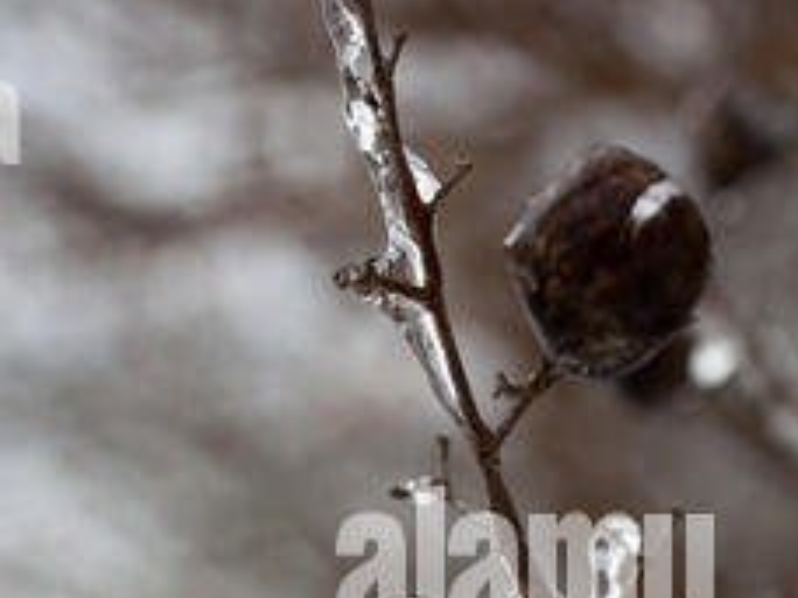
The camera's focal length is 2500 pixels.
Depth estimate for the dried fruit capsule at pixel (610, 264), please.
13 centimetres, roughly.
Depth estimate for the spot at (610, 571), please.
14 centimetres, roughly.
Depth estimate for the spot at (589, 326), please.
13 centimetres, roughly.
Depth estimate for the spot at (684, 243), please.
13 centimetres, roughly.
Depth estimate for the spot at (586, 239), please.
12 centimetres, roughly.
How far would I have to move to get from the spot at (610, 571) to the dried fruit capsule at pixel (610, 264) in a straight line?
Roughly 2 centimetres.
